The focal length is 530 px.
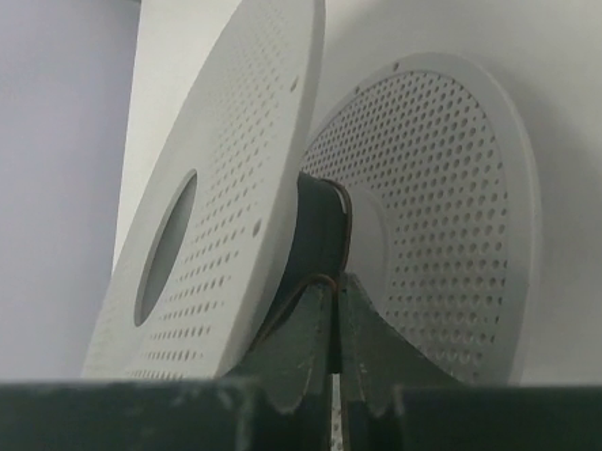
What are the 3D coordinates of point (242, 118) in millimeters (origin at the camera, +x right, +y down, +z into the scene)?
(-16, -30, 150)

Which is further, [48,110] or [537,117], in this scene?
[48,110]

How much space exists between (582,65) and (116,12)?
2.027ft

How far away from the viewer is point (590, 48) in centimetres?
14.7

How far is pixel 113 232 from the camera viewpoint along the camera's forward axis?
692 millimetres

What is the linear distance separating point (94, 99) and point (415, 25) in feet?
1.76

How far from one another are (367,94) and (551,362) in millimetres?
123

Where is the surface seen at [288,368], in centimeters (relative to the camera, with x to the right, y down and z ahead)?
(-0.2, 2.2, 8.2)

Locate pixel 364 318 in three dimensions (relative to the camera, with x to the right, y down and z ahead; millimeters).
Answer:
(13, 18, 105)

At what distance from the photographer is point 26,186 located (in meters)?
0.64

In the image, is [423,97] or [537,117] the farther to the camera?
[423,97]

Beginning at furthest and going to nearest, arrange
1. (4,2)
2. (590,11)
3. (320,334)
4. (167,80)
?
(4,2) > (167,80) > (590,11) > (320,334)

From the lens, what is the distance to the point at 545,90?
0.520ft

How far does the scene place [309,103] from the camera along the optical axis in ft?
0.36

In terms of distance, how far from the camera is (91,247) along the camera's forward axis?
68.3cm

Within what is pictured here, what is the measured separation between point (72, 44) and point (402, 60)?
0.54 m

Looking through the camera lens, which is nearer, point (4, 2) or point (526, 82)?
point (526, 82)

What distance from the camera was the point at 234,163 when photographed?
14.1 cm

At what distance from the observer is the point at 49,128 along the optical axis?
0.64 metres

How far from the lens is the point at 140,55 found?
0.57 meters

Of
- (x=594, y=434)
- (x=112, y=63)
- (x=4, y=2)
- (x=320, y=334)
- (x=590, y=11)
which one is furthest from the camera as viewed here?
(x=112, y=63)

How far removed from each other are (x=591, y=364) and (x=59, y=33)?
650 mm

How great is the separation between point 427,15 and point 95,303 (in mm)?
609
